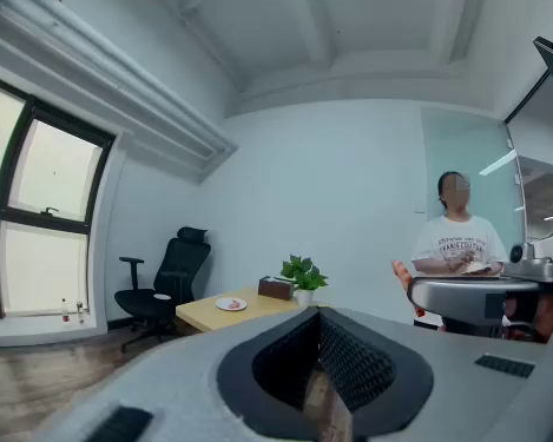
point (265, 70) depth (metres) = 2.15
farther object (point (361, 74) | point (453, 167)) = point (361, 74)
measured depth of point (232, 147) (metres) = 2.00
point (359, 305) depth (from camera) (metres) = 1.18
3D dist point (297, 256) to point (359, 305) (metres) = 0.64
